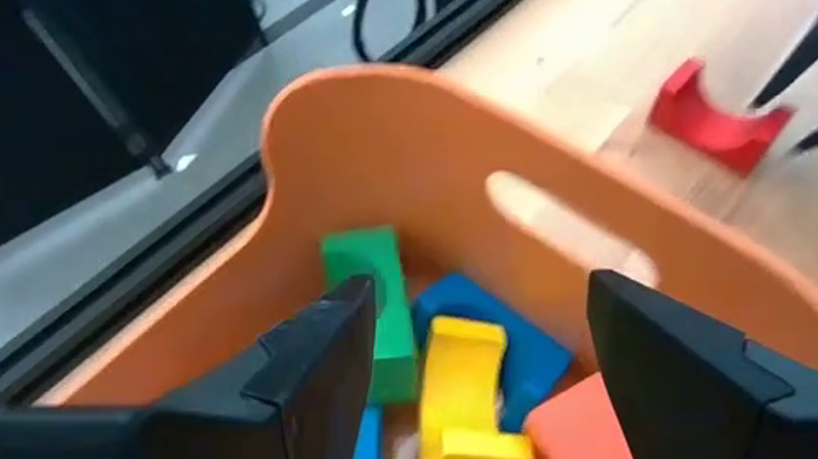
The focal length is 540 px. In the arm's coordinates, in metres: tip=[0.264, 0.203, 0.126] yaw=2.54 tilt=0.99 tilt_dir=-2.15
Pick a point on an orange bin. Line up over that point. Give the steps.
Orange bin: pixel (392, 125)
Where the gripper would land: (470, 434)
Error right in the picture: about -0.024 m
Error up in the picture: about 0.078 m
Picture right, in the arm's axes = (cos(yaw), sin(yaw)) = (cos(2.54), sin(2.54)) = (-0.824, 0.566)
Picture up, in the arm's axes = (-sin(yaw), cos(yaw)) = (-0.566, -0.824)
Move = error right * picture right + error up * picture up = -0.024 * (-0.824, 0.566) + 0.078 * (-0.566, -0.824) = (-0.024, -0.078) m
Goal = tip + move = (0.264, 0.203) + (-0.024, -0.078) = (0.240, 0.125) m
Distance to move = sqrt((-0.024)^2 + (-0.078)^2) = 0.082 m
Lined up to begin with (within 0.02 m)? 0.082 >= 0.02, so no
